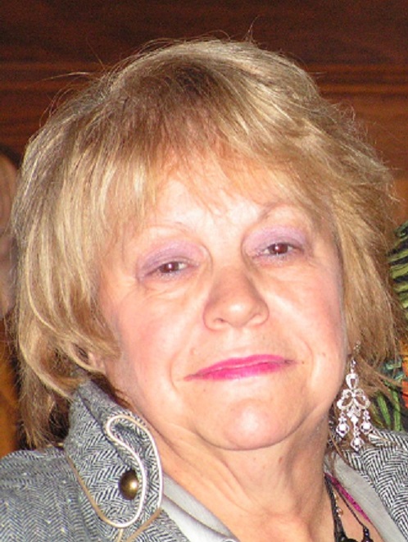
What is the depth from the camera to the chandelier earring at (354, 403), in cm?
187.0
